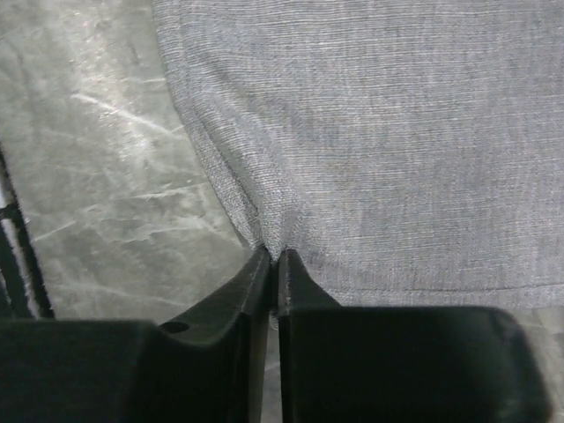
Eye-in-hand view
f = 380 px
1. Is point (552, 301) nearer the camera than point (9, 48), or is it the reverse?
Point (9, 48)
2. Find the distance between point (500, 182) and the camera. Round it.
0.16 m
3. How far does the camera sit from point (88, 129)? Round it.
0.14 m
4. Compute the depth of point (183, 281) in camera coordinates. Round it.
0.15 m
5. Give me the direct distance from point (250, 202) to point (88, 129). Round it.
0.07 m
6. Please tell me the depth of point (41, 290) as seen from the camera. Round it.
0.15 m
